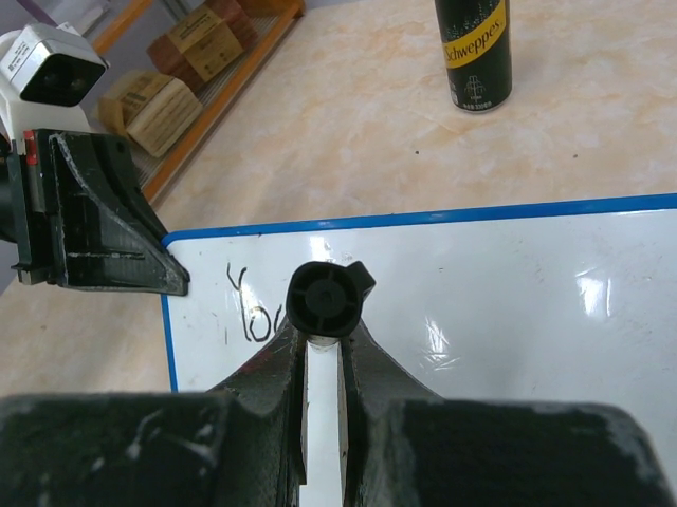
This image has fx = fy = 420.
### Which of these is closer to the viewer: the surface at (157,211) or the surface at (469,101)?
surface at (469,101)

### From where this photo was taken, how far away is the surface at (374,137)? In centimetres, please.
44.3

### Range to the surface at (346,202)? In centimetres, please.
41.4

